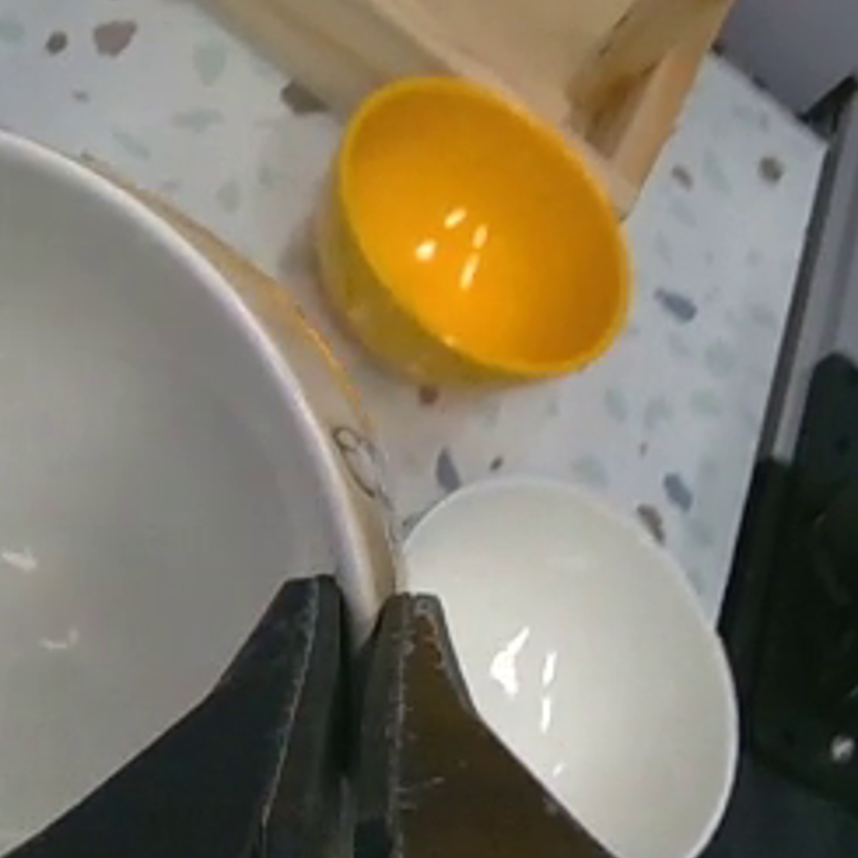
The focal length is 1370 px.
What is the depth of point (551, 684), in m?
0.424
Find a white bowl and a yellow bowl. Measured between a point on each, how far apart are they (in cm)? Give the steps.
White bowl: at (593, 656), depth ~ 42.6 cm
Yellow bowl: at (467, 229), depth ~ 48.1 cm
Gap in the image plane ~ 14.5 cm
Depth gap = 48.1 - 42.6 = 5.5 cm
Straight-line distance = sqrt(gap in the image plane**2 + depth gap**2) = sqrt(14.5**2 + 5.5**2) = 15.5 cm
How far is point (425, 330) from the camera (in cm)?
41.0
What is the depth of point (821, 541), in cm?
52.6
